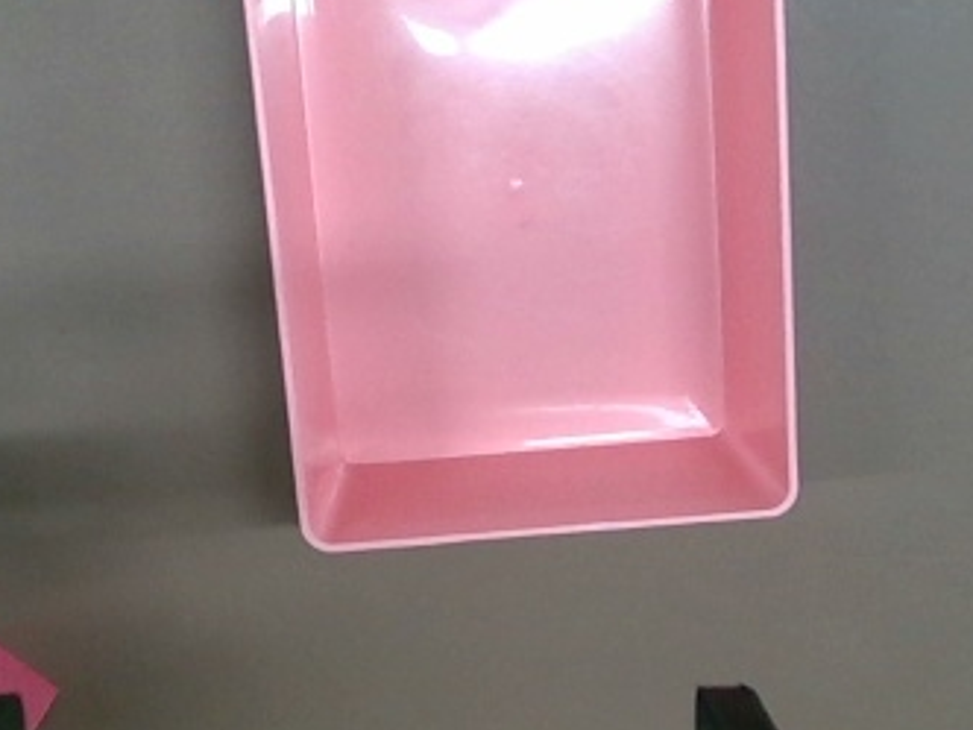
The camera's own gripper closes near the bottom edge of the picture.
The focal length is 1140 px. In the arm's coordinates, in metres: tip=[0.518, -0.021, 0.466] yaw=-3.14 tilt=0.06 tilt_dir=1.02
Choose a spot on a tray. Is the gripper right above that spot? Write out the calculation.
Tray: at (754, 168)
Going straight down, the gripper lands at: (434, 260)
Gap right in the picture ≈ 0.158 m
Gap up in the picture ≈ 0.053 m
Picture right, in the arm's axes = (cos(yaw), sin(yaw)) = (cos(-3.14), sin(-3.14)) = (-1.000, -0.002)
Picture up, in the arm's axes = (-sin(yaw), cos(yaw)) = (0.002, -1.000)
Move = gap right × picture right + gap up × picture up = 0.158 × (-1.000, -0.002) + 0.053 × (0.002, -1.000) = (-0.158, -0.053) m
Target = tip + move = (0.518, -0.021) + (-0.158, -0.053) = (0.360, -0.074) m
Length of the move = √((-0.158)² + (-0.053)²) = 0.167 m
Lined up (within 0.02 m)? 0.167 ≥ 0.02, so no
